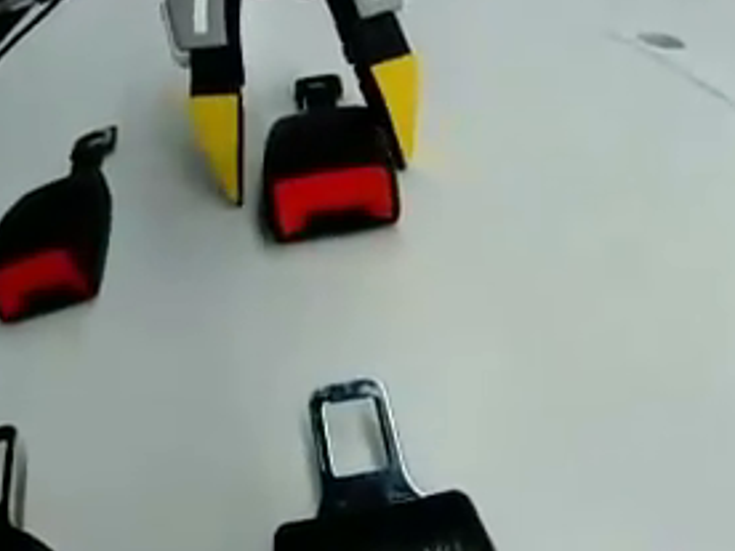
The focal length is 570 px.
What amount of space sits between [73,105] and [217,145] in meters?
0.25

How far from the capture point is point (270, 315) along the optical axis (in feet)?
0.64

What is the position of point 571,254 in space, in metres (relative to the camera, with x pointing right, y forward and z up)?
(0.077, 0.207, 0.010)

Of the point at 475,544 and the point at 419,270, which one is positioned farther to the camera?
the point at 419,270

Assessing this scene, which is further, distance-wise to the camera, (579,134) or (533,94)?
(533,94)

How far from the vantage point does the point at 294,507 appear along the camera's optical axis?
0.463 feet

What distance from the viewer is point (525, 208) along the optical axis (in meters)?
0.23

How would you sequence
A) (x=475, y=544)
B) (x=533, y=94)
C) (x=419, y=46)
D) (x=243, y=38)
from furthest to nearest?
(x=243, y=38), (x=419, y=46), (x=533, y=94), (x=475, y=544)

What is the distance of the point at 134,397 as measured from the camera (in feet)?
0.57

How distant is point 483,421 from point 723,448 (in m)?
0.08

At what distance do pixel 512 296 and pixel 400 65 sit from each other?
0.367ft

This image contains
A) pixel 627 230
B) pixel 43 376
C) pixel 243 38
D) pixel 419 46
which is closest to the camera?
pixel 43 376

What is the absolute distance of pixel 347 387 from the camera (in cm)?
15.9

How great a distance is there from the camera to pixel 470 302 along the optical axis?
192 mm

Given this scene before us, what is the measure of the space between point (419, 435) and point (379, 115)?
0.14m

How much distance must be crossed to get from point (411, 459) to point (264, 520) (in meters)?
0.04

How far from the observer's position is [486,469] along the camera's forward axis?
14.5cm

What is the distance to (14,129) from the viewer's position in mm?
381

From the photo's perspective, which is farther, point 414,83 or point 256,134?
point 256,134

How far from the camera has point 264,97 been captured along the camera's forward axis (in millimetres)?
336

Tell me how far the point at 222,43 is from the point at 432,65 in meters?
0.17

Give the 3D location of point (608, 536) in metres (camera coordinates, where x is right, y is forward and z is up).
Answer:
(0.063, 0.126, -0.066)

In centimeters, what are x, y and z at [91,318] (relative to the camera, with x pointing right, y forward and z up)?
(-10.9, 20.4, -1.4)
